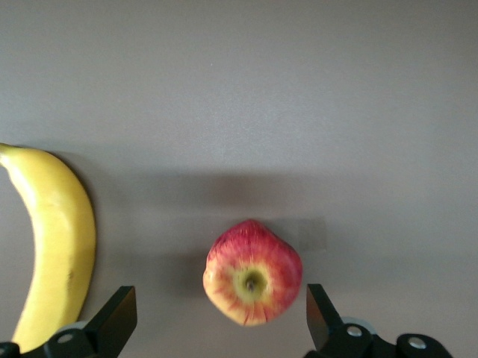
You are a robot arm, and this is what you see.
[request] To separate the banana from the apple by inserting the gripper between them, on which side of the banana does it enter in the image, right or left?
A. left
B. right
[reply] B
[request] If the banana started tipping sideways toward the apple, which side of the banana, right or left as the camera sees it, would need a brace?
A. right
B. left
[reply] A
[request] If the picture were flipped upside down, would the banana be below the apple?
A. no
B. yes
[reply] B
